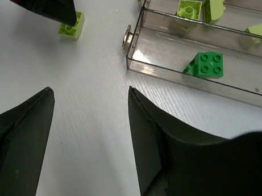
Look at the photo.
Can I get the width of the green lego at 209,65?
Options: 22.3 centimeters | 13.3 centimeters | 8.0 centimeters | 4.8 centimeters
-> 4.8 centimeters
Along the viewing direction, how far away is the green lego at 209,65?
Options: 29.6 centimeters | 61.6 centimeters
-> 29.6 centimeters
